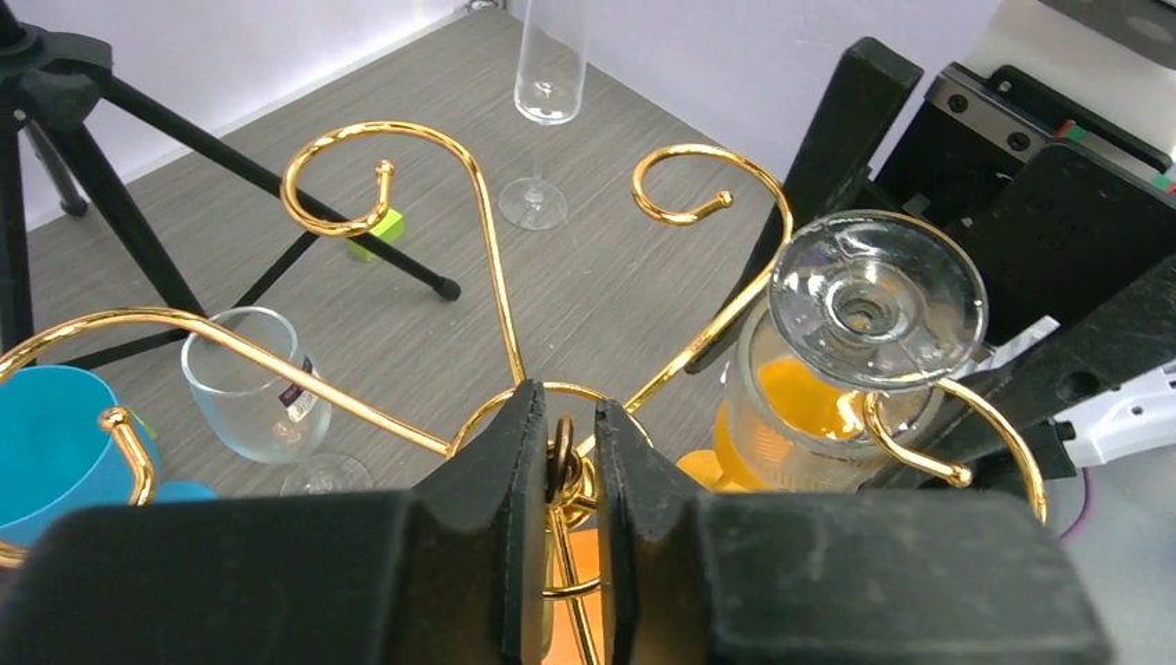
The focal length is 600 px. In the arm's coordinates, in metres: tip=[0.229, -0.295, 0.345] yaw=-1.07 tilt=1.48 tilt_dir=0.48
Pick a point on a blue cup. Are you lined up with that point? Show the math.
Blue cup: at (63, 463)
Spot straight below the gripper: (505, 624)
Offset right in the image ≈ -0.264 m
Offset up in the image ≈ 0.065 m
Image right, in the arm's axes = (cos(yaw), sin(yaw)) = (cos(-1.07), sin(-1.07)) = (0.480, -0.877)
Image up, in the arm's axes = (-sin(yaw), cos(yaw)) = (0.877, 0.480)
Move = offset right × image right + offset up × image up = -0.264 × (0.480, -0.877) + 0.065 × (0.877, 0.480) = (-0.070, 0.263) m
New position = tip + move = (0.229, -0.295) + (-0.070, 0.263) = (0.159, -0.032) m
Distance to move = √((-0.070)² + 0.263²) = 0.272 m
Lined up (within 0.02 m)? 0.272 ≥ 0.02, so no
